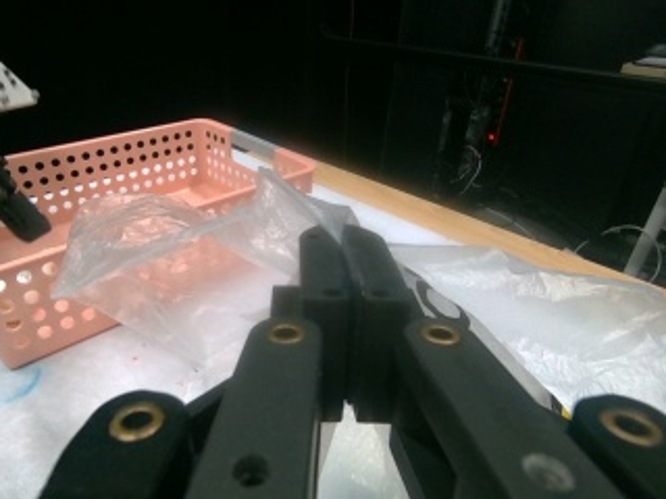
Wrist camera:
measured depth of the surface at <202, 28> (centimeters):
111
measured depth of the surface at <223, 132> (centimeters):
50
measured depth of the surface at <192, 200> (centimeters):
52
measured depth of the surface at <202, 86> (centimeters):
117
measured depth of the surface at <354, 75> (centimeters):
145
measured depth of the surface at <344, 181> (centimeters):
62
